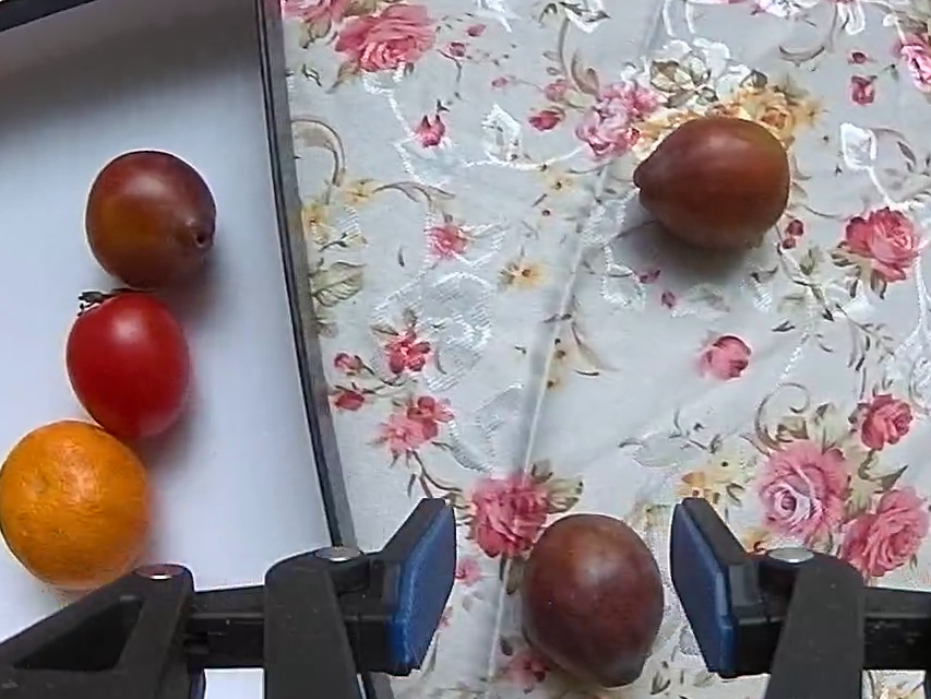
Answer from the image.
I'm about to grab the brown fruit at <591, 583>. How wide is it? 0.033 m
What is the true 3D distance from the red cherry tomato at <130, 367> to the brown fruit at <591, 583>? 0.120 m
What's the range from the camera to the brown fruit at <591, 583>? 0.177 m
